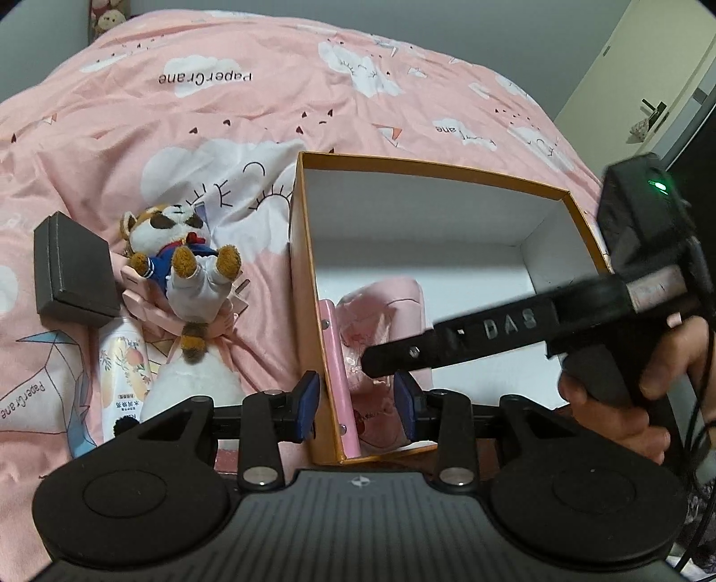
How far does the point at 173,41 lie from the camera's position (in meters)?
0.431

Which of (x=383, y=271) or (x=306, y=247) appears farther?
(x=383, y=271)

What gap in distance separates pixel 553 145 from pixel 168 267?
1.039 m

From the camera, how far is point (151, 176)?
10.71 inches

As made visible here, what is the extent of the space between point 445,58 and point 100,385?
1430mm

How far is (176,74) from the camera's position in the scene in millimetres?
418

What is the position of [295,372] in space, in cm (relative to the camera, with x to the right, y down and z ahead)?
(-5.4, 6.0, 26.9)

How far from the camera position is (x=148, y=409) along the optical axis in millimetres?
176

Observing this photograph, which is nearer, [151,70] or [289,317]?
[289,317]

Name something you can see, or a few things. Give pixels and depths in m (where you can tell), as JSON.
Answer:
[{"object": "white plush", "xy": [193, 381], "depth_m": 0.193}, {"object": "pouch", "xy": [385, 309]}, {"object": "lotion tube", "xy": [119, 367], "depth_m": 0.209}, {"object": "case", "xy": [334, 354]}, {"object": "dark grey box", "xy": [72, 273]}, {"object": "orange box", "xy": [448, 169], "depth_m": 0.261}]

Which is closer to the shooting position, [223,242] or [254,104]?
[223,242]

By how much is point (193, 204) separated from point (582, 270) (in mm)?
412

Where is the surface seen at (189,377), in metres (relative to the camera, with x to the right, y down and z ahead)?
(-0.111, 0.051, 0.194)

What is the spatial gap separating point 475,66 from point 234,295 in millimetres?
1384

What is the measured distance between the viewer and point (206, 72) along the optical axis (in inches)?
17.57

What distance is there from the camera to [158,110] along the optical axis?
361 mm

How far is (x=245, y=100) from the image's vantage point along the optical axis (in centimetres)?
42.9

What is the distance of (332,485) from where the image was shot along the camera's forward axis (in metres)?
0.056
